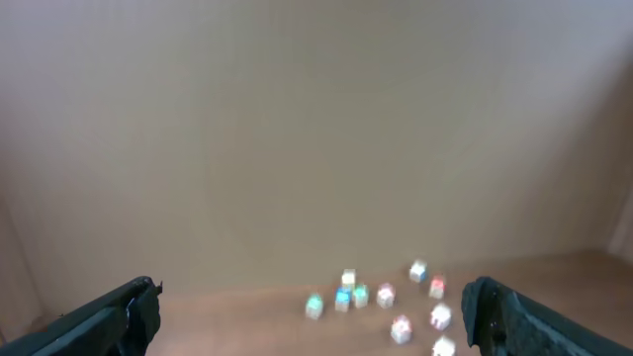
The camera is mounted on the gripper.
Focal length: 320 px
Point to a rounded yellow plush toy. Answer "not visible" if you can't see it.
not visible

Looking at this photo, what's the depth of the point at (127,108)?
61.1 cm

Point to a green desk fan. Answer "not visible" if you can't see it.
not visible

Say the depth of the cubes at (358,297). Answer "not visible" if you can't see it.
76.5 cm

